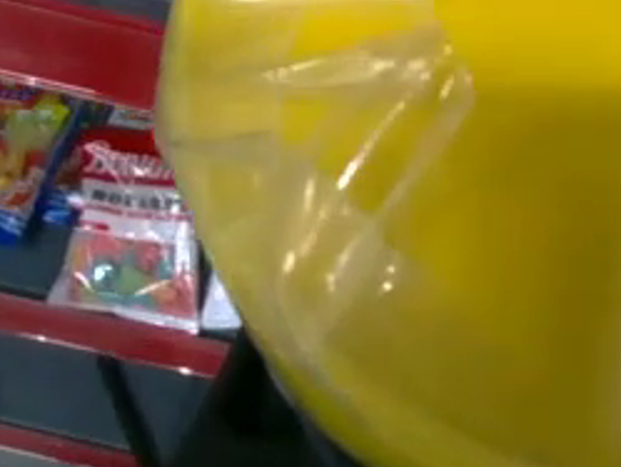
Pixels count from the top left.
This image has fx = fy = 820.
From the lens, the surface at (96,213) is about 73.0 centimeters away.
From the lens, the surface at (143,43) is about 33.3 centimeters away.
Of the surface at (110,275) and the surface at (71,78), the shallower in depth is the surface at (71,78).
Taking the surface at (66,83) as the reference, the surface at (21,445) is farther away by 76.1 centimeters.
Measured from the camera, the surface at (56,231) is 74.7 centimeters away.
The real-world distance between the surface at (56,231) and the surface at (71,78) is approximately 41.5 centimeters.
